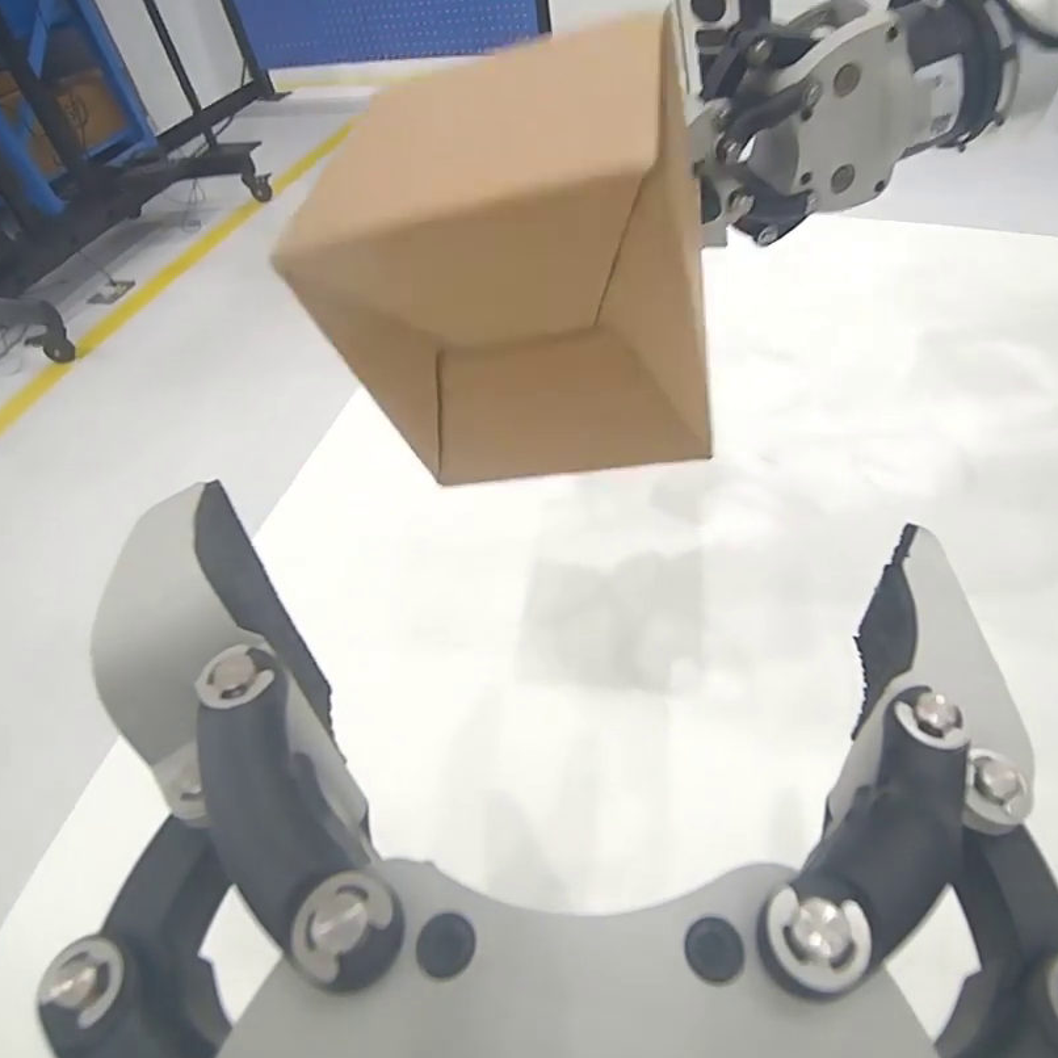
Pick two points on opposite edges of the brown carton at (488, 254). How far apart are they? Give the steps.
True size: about 10.1 cm
Opposite edges: (467, 65), (513, 477)
Size in pixels = sqrt((513 - 467)^2 + (477 - 65)^2) = 415 px
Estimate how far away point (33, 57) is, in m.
1.96
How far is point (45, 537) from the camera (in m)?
1.25
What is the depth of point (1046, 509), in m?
0.36
